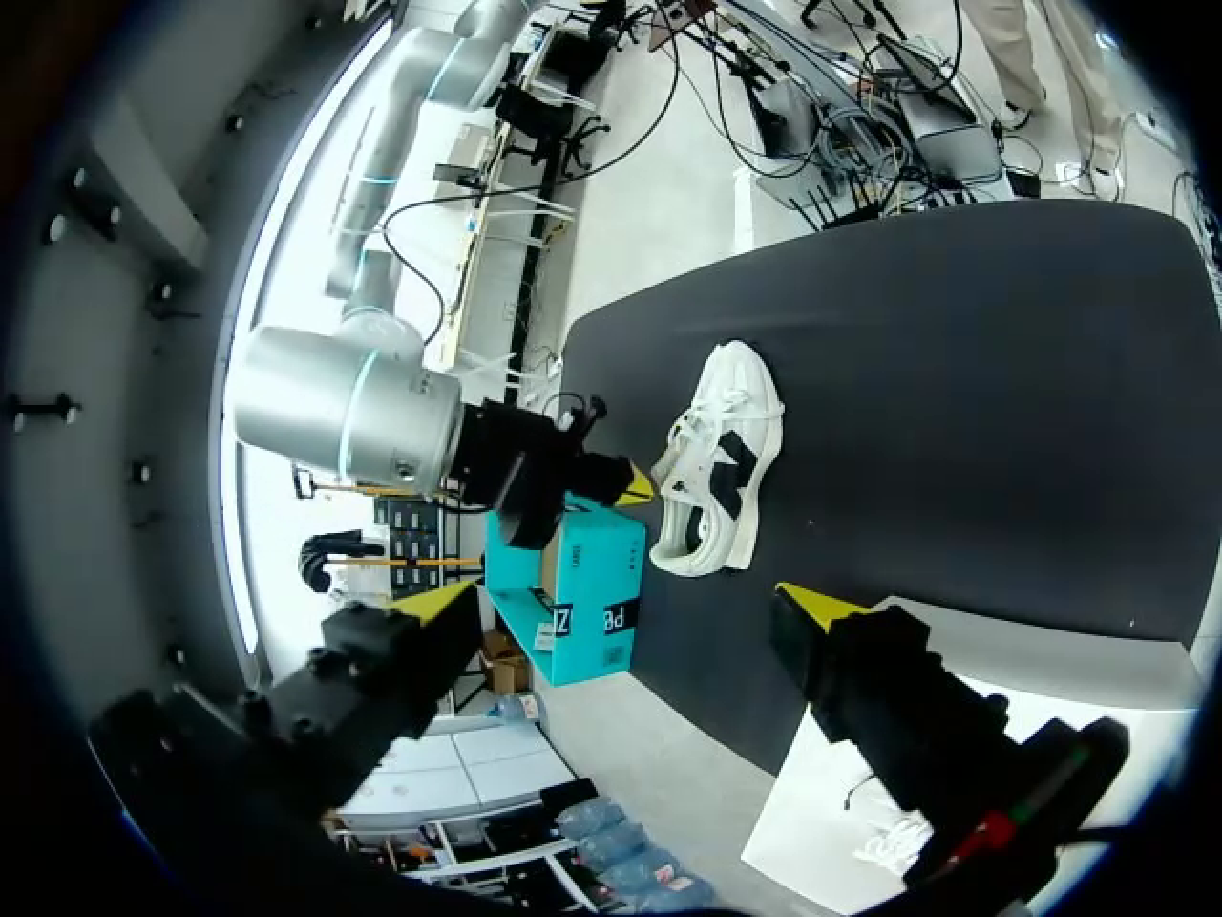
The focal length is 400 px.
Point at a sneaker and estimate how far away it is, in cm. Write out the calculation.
Pixel: (722, 444)
Edge pixels: (686, 575), (746, 344)
Apparent size = √((746 − 686)² + (575 − 344)²) = 239 px
True size ≈ 28.0 cm
Depth = focal length × true size / apparent size = 400 × 28.0 / 239 = 46.9 cm
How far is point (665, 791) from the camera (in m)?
1.571
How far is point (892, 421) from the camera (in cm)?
33.3
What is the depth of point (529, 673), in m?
3.077
